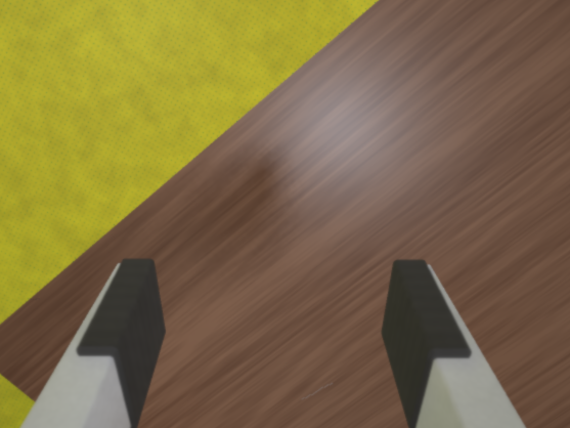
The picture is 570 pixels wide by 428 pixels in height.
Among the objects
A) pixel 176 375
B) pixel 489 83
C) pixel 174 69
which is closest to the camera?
pixel 489 83

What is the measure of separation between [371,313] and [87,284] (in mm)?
123

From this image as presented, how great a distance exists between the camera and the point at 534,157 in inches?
7.13

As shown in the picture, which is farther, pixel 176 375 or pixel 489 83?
pixel 176 375

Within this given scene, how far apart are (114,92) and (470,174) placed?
996 millimetres

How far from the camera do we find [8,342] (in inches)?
7.17

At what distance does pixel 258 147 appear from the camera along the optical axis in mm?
169

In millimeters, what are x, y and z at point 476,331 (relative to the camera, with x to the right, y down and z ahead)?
(87, 54, 202)

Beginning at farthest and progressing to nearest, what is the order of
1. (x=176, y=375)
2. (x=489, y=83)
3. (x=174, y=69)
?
1. (x=174, y=69)
2. (x=176, y=375)
3. (x=489, y=83)

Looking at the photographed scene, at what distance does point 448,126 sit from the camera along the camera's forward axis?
0.174m

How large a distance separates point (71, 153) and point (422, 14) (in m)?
1.050

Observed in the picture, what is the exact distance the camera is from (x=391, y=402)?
0.685ft

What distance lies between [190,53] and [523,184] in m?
0.950

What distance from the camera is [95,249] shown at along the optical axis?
17.4cm

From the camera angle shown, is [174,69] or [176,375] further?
[174,69]

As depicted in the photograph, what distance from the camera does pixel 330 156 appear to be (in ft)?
0.567

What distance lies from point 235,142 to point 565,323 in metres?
0.172

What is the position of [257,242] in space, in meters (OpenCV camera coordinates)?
(-0.012, 0.012, 0.180)

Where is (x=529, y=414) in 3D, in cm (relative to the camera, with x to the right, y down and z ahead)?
(12.0, 9.9, 21.8)

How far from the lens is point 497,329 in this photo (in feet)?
0.665

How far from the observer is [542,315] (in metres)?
0.203
